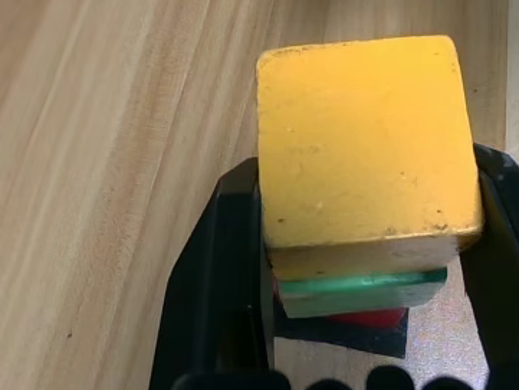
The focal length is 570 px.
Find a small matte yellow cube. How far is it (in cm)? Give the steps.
Position in the image: (367, 171)
Opposite edges: (356, 41), (377, 272)
Size in pixels = √((377 − 356)² + (272 − 41)²) = 232 px
Actual size ≈ 4.7 cm
Depth = focal length × actual size / size in pixels = 570 × 4.7 / 232 = 11.5 cm
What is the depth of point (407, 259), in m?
0.113
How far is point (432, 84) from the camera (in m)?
0.113
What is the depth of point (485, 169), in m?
0.107
